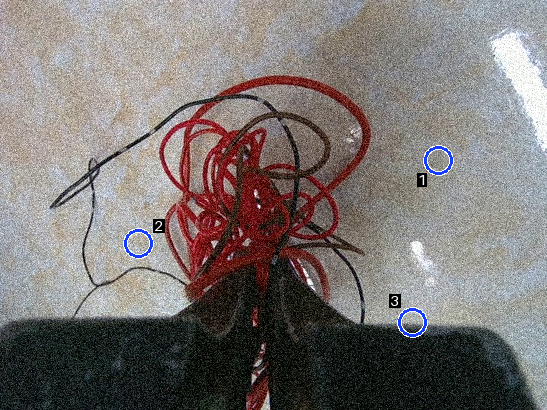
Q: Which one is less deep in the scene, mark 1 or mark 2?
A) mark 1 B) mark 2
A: A
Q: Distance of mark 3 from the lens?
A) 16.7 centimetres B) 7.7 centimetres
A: A
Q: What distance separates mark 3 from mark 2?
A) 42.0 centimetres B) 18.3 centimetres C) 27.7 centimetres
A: B
